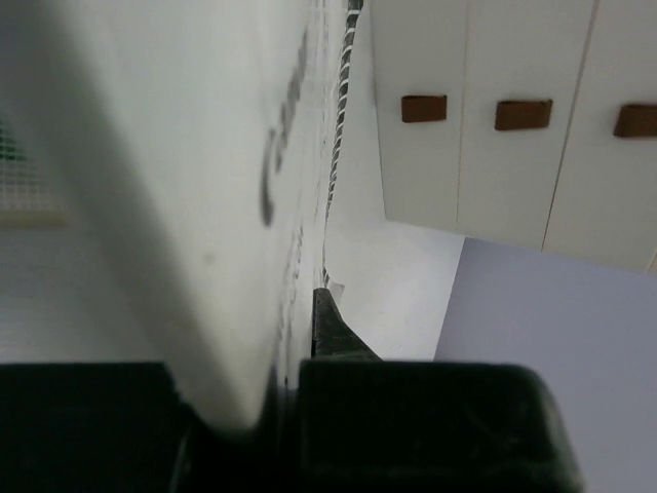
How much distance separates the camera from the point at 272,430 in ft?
0.200

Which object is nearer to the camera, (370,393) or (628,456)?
(370,393)

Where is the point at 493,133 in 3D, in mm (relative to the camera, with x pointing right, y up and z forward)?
(136, 93, 317)

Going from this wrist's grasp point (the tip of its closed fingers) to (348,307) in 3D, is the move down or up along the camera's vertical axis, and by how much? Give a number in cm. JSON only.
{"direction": "down", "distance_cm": 4.0}

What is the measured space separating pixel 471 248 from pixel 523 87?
23.14 inches

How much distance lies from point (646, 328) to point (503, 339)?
0.230 m

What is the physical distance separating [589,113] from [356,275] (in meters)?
0.231

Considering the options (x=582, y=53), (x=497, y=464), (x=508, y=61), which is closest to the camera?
(x=497, y=464)

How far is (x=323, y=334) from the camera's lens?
9.6 cm

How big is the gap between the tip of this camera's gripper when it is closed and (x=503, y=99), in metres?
0.243

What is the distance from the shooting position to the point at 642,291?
695 millimetres

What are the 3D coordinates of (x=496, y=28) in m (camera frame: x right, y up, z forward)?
(0.121, 0.153, 0.275)

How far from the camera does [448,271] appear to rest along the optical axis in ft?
2.379

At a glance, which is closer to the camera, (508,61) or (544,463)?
(544,463)

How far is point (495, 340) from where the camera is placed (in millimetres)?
801

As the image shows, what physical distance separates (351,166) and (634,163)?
204 millimetres

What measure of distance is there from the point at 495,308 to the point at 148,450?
86.3 cm

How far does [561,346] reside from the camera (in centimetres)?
74.5

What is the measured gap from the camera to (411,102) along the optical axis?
0.333 meters

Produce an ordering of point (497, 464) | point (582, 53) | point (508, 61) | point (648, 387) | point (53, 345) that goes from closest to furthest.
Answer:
point (497, 464), point (53, 345), point (582, 53), point (508, 61), point (648, 387)

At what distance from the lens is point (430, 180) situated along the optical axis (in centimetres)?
37.4

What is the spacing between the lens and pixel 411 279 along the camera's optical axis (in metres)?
0.555

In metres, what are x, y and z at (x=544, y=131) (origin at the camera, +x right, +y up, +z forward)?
(0.166, 0.088, 0.296)

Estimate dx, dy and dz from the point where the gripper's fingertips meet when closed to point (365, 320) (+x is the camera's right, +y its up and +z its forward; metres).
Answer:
(0.056, -0.062, 0.302)

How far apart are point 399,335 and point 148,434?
0.562 meters

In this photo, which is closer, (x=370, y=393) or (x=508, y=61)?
(x=370, y=393)

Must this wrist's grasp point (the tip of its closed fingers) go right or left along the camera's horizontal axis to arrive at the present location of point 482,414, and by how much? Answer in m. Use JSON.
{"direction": "right", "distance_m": 0.018}
